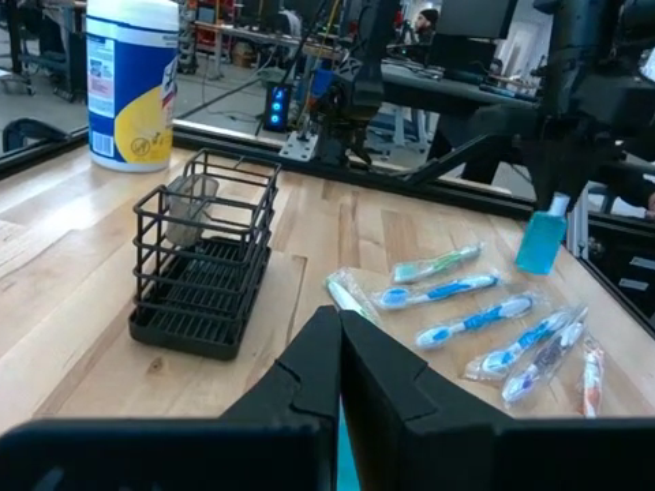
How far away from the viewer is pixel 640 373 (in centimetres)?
40.8

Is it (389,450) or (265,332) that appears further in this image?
(265,332)

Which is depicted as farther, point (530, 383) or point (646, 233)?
point (646, 233)

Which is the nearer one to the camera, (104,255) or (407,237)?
(104,255)

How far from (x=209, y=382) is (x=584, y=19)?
0.451m

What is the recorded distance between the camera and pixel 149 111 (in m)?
0.570

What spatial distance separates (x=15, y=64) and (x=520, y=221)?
14.238 ft

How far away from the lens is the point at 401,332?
390 millimetres

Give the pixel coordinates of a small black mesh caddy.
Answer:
[204,253]

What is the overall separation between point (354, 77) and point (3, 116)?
3.459 meters

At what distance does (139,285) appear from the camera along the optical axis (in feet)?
0.981

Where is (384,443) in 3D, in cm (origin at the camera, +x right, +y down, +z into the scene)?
(0.9, 3.1, 6.9)

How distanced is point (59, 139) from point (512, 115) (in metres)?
0.603

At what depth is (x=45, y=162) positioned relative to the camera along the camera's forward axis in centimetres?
58.6

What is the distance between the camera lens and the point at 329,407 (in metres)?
0.062

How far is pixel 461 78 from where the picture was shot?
116.9 centimetres

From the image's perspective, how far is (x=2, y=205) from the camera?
45.4 centimetres

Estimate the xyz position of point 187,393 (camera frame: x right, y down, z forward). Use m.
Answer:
(-0.092, 0.097, 0.284)
